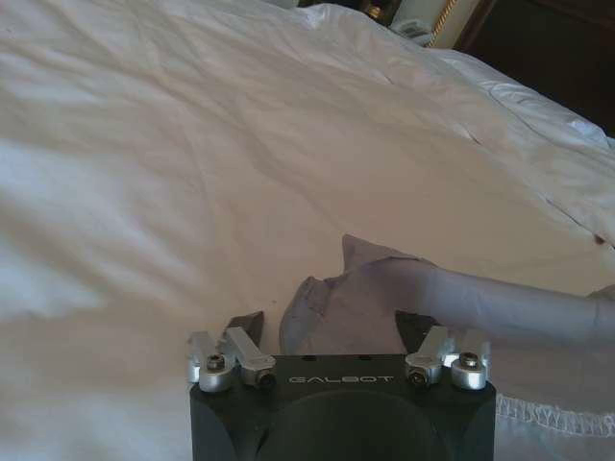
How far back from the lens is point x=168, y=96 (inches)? The depth is 14.2 inches.
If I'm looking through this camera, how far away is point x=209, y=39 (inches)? It's roughly 23.2 inches from the lens.
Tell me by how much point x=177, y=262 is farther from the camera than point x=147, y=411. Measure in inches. About 2.8 inches.
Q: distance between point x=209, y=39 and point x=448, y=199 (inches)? ~17.2 inches
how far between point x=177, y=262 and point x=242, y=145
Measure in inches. About 6.3 inches, straight-line.
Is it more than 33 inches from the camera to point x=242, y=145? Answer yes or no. no
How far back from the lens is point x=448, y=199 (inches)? Roughly 18.4 inches from the viewpoint.
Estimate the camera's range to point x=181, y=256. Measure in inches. About 9.3 inches.
